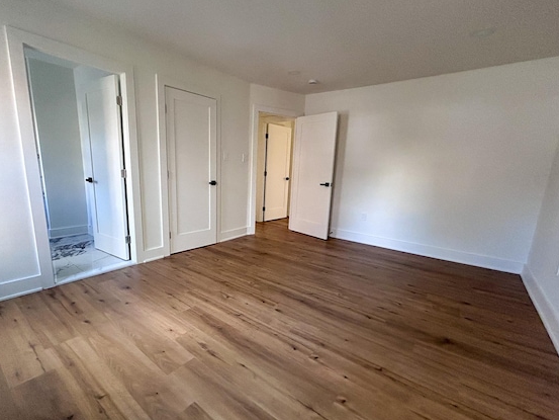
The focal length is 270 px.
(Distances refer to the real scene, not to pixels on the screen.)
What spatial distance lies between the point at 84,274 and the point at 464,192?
15.1 feet

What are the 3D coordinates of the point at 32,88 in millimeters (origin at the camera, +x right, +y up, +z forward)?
(-3389, 1654, 3545)

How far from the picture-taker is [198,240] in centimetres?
376

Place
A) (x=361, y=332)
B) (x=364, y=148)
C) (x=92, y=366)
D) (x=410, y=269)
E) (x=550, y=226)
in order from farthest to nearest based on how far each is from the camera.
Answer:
1. (x=364, y=148)
2. (x=410, y=269)
3. (x=550, y=226)
4. (x=361, y=332)
5. (x=92, y=366)

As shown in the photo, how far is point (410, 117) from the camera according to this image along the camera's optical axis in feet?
13.0

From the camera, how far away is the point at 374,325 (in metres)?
2.11

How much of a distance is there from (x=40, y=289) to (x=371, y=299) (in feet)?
9.97

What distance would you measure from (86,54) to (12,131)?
94 centimetres

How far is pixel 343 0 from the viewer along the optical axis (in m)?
2.09

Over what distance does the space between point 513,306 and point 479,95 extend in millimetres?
2443

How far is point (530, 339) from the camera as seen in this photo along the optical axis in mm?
2087

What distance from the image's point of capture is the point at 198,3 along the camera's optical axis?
7.03 feet

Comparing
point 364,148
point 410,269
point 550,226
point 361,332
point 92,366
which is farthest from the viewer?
point 364,148

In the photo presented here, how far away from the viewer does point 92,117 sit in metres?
3.06

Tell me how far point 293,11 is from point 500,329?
301 centimetres

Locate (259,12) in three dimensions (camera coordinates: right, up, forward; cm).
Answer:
(-18, 160, 226)

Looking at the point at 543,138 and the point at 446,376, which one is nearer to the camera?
the point at 446,376

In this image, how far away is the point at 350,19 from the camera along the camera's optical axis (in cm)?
235

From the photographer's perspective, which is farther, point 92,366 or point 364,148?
point 364,148

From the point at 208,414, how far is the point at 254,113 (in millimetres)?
3937

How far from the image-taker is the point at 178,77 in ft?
10.5

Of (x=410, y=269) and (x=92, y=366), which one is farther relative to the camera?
(x=410, y=269)

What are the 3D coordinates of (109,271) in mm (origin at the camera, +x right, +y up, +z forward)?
(-1847, -673, 2768)
